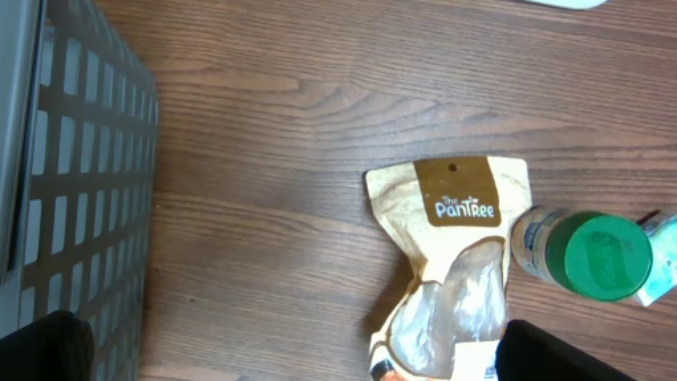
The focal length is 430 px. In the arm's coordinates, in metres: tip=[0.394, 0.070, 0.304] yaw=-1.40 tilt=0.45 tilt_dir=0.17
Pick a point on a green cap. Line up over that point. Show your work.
Green cap: pixel (598, 246)
Where the gripper would land: (289, 218)
Error right in the image ≈ 0.231 m
Error up in the image ≈ -0.011 m
Image right, in the arm's axes = (cos(yaw), sin(yaw)) = (cos(-1.40), sin(-1.40)) = (0.170, -0.985)
Image up, in the arm's axes = (-sin(yaw), cos(yaw)) = (0.985, 0.170)
Move = error right * image right + error up * image up = 0.231 * (0.170, -0.985) + (-0.011) * (0.985, 0.170) = (0.028, -0.229) m
Goal = tip + move = (0.394, 0.070) + (0.028, -0.229) = (0.422, -0.159) m
Distance to move = sqrt(0.028^2 + (-0.229)^2) = 0.231 m
Already lined up (within 0.02 m)? 0.231 >= 0.02, so no
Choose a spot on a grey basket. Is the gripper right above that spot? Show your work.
Grey basket: pixel (11, 96)
Where the gripper would land: (289, 218)
Error right in the image ≈ -0.087 m
Error up in the image ≈ 0.061 m
Image right, in the arm's axes = (cos(yaw), sin(yaw)) = (cos(-1.40), sin(-1.40)) = (0.170, -0.985)
Image up, in the arm's axes = (-sin(yaw), cos(yaw)) = (0.985, 0.170)
Move = error right * image right + error up * image up = -0.087 * (0.170, -0.985) + 0.061 * (0.985, 0.170) = (0.045, 0.096) m
Goal = tip + move = (0.394, 0.070) + (0.045, 0.096) = (0.439, 0.166) m
Distance to move = sqrt(0.045^2 + 0.096^2) = 0.106 m
Lined up (within 0.02 m)? 0.106 >= 0.02, so no
